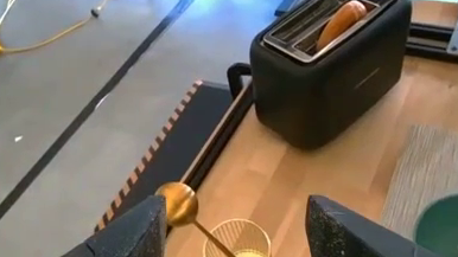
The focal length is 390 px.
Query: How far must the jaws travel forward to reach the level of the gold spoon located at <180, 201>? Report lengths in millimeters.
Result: 305 millimeters
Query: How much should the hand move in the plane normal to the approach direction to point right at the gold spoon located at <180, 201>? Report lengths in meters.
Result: left by 0.033 meters, down by 0.165 meters
